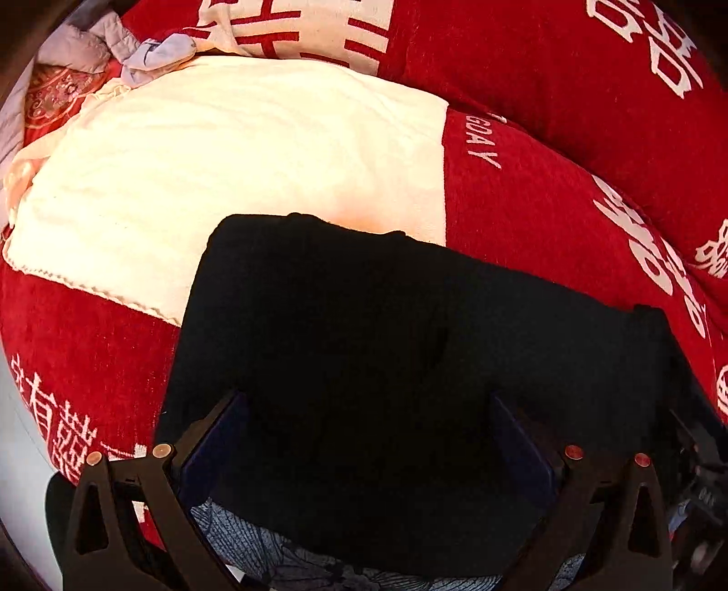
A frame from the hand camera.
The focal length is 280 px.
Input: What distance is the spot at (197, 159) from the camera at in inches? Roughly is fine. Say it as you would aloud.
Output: six inches
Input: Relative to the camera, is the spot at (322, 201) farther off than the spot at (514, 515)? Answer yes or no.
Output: yes
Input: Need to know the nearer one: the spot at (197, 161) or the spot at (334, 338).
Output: the spot at (334, 338)
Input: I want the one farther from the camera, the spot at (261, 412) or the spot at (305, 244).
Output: the spot at (305, 244)
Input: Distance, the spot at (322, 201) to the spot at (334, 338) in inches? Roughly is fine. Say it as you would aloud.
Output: four inches
